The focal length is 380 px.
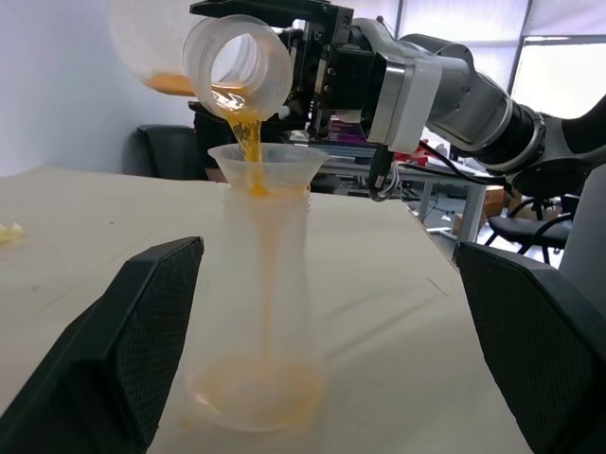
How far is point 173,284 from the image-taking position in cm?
7.7

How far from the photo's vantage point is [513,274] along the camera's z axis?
0.074 metres

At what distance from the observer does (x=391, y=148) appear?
0.721 feet

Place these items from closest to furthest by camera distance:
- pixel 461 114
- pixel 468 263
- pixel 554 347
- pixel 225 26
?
pixel 554 347, pixel 468 263, pixel 225 26, pixel 461 114

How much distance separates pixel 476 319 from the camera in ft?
0.290

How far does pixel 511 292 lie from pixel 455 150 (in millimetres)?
276

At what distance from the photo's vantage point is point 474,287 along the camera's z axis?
3.51 inches

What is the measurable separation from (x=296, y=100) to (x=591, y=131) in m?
0.252

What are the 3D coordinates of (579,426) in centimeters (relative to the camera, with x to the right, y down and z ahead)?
(4.5, 3.2, 6.0)

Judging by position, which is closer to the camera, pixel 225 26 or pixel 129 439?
pixel 129 439

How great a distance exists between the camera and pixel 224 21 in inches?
6.61

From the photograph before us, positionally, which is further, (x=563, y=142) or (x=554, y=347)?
(x=563, y=142)

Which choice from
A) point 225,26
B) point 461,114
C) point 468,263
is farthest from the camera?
point 461,114

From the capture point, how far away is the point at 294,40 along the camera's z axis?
0.639ft

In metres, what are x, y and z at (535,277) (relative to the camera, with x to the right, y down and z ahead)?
(0.044, 0.009, 0.070)

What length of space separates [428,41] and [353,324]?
0.729 ft

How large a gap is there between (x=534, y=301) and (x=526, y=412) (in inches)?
0.85

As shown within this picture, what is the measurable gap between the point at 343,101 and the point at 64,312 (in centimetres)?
26.8

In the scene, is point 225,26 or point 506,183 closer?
point 225,26

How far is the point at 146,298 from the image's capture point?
0.216 ft

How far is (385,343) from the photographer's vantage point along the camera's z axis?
0.285 m

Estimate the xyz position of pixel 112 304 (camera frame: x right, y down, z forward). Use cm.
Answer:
(-3.2, 1.3, 6.3)
